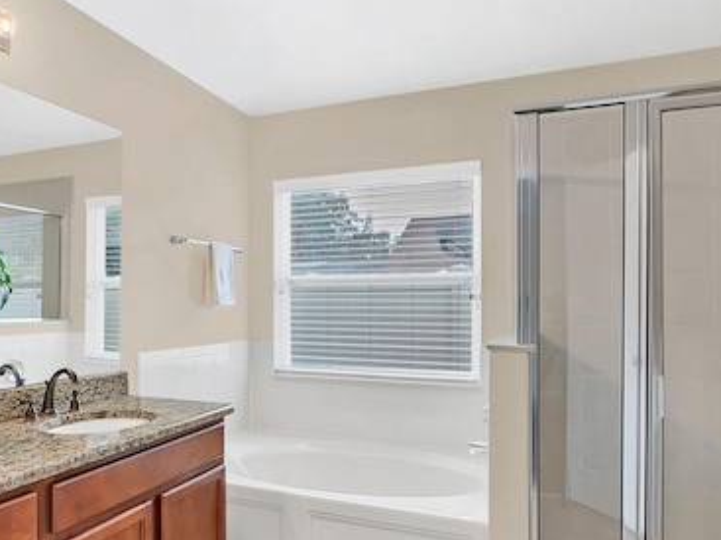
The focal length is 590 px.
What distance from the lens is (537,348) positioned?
7.13 ft

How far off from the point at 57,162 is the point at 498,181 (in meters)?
2.23

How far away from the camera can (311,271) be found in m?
3.72

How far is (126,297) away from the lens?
8.32ft

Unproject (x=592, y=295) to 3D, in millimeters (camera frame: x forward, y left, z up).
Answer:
(2193, -781, -97)

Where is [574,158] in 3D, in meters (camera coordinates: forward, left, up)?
(2.23, -0.72, 0.38)

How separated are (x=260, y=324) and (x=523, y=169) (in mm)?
2015

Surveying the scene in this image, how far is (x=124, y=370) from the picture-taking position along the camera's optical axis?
2490mm

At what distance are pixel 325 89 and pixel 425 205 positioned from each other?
87 centimetres

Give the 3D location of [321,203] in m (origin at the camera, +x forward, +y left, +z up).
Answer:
(3.73, 0.27, 0.41)

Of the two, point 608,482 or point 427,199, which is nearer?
point 608,482

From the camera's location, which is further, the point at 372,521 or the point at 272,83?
the point at 272,83

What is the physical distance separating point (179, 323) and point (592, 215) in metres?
1.94

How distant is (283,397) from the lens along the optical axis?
11.9 feet

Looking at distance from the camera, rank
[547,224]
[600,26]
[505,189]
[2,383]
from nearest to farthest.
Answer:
[2,383] → [547,224] → [600,26] → [505,189]

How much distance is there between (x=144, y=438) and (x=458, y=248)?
2208 mm

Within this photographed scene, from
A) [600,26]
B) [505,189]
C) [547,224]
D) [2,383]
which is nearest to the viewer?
[2,383]

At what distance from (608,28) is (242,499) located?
2623 mm

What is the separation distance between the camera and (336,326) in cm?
365

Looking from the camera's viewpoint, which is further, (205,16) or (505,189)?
(505,189)

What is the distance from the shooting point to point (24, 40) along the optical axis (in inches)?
81.9

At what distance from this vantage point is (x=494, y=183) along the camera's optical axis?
11.0 feet

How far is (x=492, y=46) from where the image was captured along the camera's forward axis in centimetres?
295
